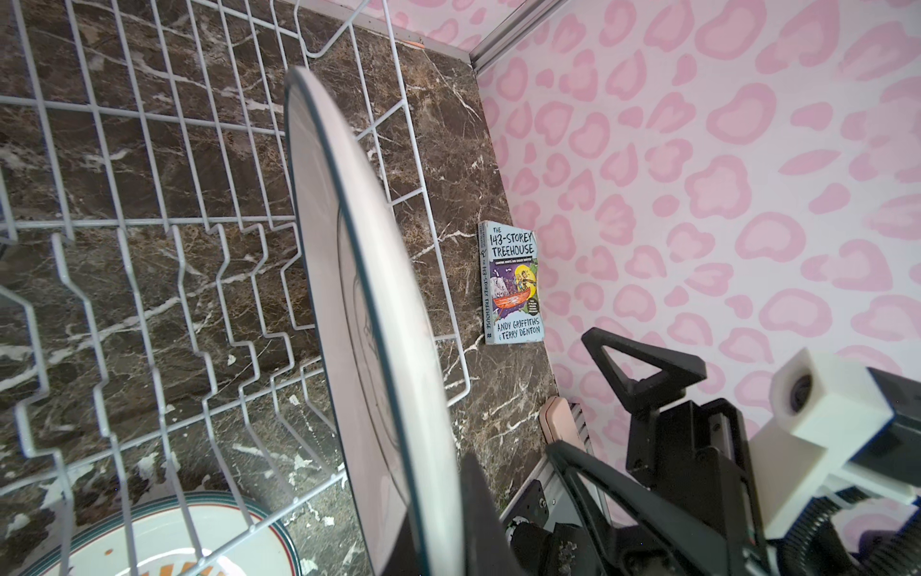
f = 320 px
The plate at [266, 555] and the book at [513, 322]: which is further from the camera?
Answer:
book
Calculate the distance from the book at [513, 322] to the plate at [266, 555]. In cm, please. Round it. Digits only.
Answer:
42
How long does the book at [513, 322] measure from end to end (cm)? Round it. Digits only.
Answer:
20
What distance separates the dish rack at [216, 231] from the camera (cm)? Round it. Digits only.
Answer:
30
